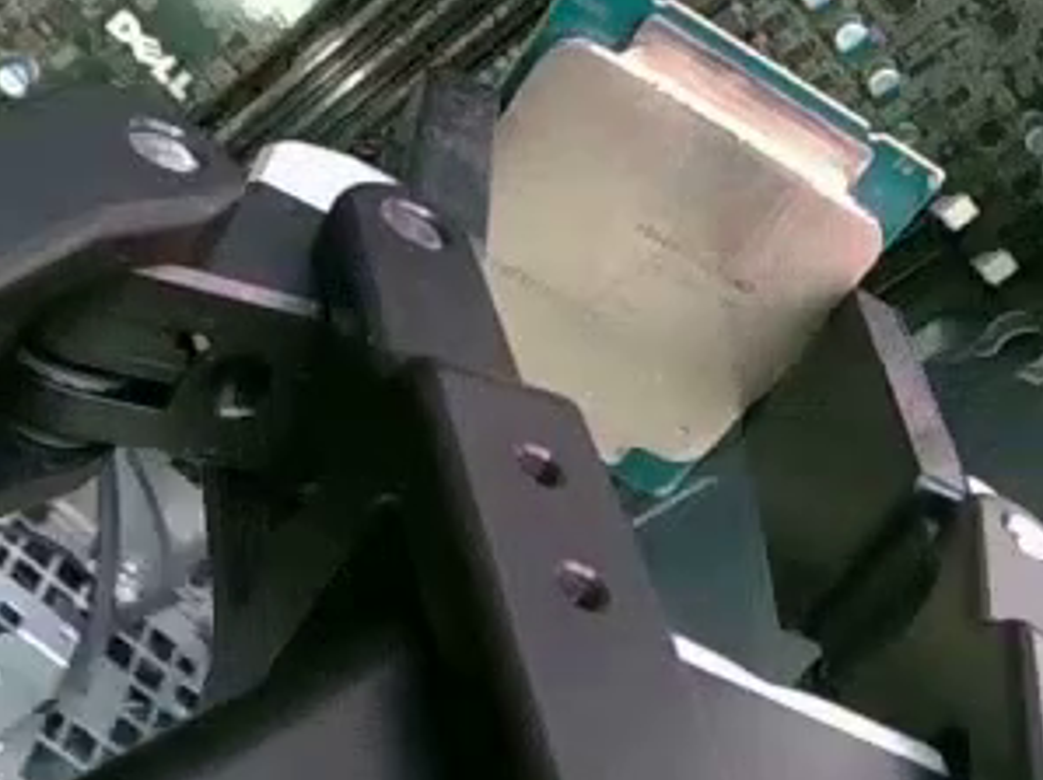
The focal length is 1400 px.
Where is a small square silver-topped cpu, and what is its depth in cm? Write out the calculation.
Position in the image: (673, 243)
Opposite edges: (504, 87), (803, 340)
Size in the image = √((803 - 504)² + (340 - 87)²) = 392 px
Real size ≈ 4.3 cm
Depth = focal length · real size / size in the image = 1400 · 4.3 / 392 = 15.4 cm
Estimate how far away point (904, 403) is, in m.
0.135
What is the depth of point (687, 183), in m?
0.142
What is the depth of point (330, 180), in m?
0.123
